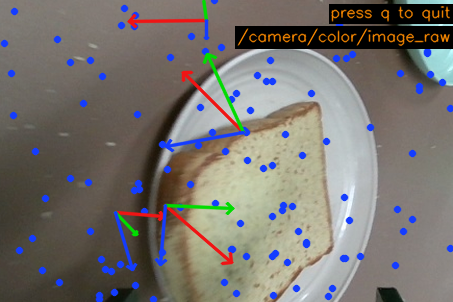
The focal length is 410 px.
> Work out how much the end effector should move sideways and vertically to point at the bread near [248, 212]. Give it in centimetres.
left: 1.0 cm and up: 1.5 cm
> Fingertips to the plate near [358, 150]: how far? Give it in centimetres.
19.2 cm
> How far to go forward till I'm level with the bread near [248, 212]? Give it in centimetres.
7.4 cm
